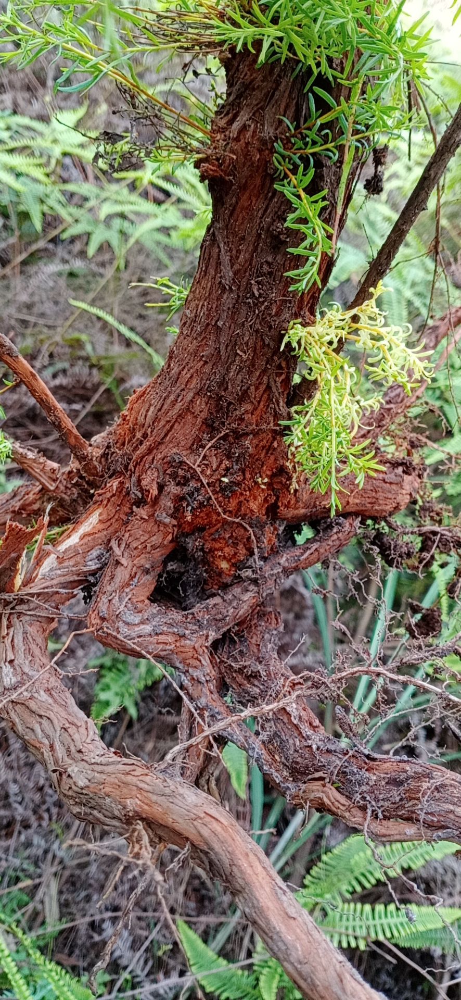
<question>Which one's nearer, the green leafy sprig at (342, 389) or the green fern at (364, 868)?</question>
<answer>The green leafy sprig</answer>
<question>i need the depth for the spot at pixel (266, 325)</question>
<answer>24.8 centimeters</answer>
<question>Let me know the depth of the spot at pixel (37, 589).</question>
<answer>27.6 centimeters</answer>
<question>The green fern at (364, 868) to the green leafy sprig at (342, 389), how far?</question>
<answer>29.1 centimeters</answer>
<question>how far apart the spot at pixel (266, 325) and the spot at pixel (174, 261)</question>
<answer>33.3 centimeters</answer>
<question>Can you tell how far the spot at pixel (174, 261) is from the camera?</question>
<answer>55.2 centimeters</answer>
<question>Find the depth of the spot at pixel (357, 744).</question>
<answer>26.1 centimeters</answer>
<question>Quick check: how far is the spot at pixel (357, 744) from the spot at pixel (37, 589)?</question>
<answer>13.4 centimeters</answer>
